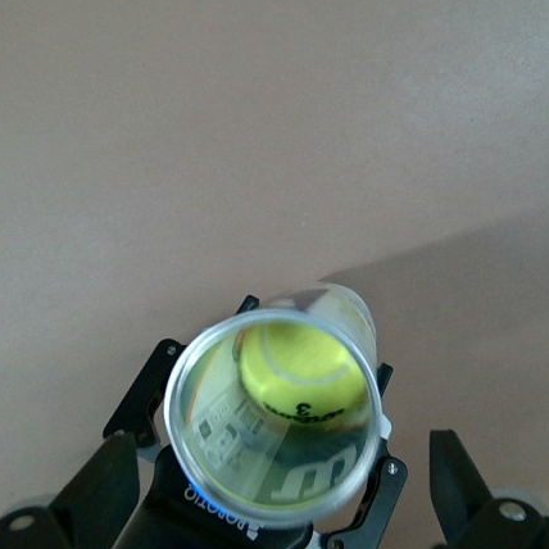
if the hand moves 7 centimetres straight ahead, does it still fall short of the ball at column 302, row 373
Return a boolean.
false
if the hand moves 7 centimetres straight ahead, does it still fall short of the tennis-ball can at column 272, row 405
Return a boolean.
false
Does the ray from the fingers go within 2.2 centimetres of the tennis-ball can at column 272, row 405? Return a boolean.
true
